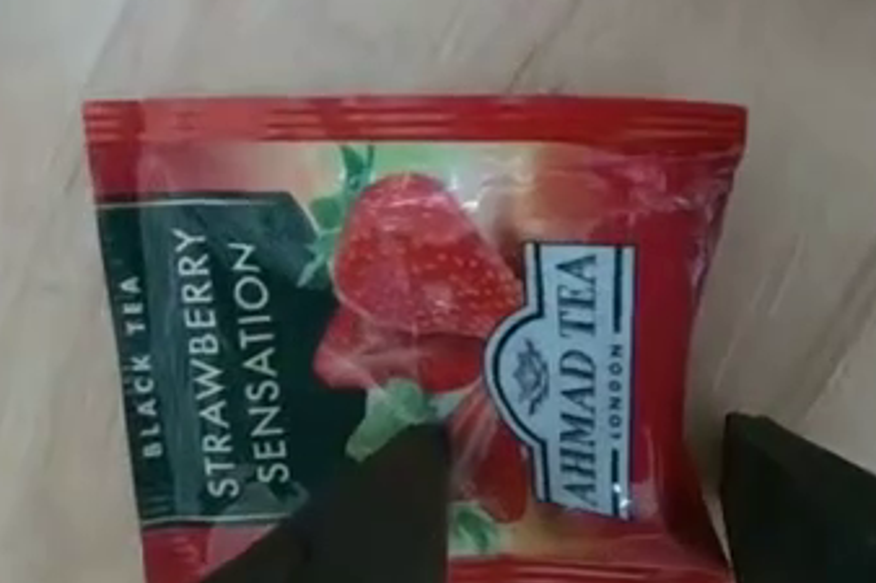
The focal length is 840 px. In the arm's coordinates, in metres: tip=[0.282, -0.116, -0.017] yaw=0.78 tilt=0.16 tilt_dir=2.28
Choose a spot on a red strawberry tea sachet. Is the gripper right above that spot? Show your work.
Red strawberry tea sachet: pixel (400, 260)
Where the gripper would land: (579, 440)
Error right in the image ≈ -0.021 m
Error up in the image ≈ 0.026 m
Image right, in the arm's axes = (cos(yaw), sin(yaw)) = (cos(0.78), sin(0.78)) = (0.711, 0.703)
Image up, in the arm's axes = (-sin(yaw), cos(yaw)) = (-0.703, 0.711)
Move = error right · image right + error up · image up = -0.021 · (0.711, 0.703) + 0.026 · (-0.703, 0.711) = (-0.033, 0.004) m
New position = tip + move = (0.282, -0.116) + (-0.033, 0.004) = (0.249, -0.112) m
Distance to move = √((-0.033)² + 0.004²) = 0.033 m
Lined up (within 0.02 m)? 0.033 ≥ 0.02, so no
